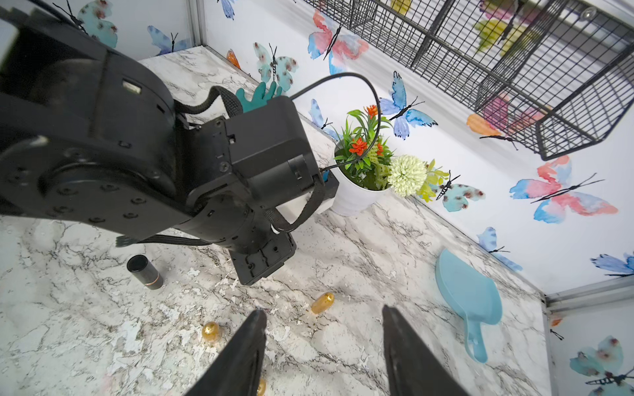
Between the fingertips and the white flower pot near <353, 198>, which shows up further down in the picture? In the picture, the fingertips appear further down.
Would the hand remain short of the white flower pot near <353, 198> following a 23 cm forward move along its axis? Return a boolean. True
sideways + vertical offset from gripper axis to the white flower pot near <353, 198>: The gripper should go 6.1 cm right and 9.6 cm down.
